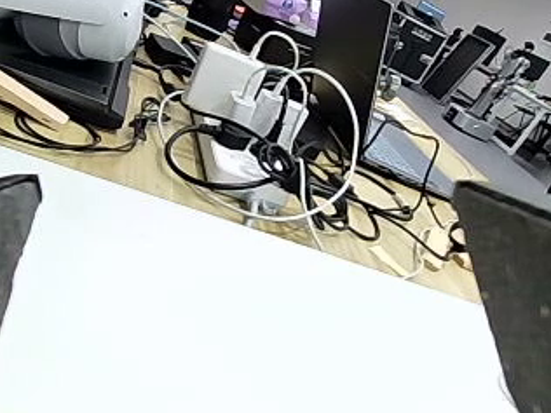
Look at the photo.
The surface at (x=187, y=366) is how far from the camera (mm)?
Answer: About 307 millimetres.
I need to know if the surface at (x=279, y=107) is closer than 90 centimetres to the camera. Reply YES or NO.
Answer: YES
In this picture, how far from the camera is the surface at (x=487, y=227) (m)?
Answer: Somewhere near 0.085 metres.
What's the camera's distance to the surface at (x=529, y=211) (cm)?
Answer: Estimated at 7.5 centimetres.
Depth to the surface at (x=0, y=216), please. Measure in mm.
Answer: Looks like 76 millimetres.
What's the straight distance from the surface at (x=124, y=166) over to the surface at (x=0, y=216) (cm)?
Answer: Around 41.3 centimetres.
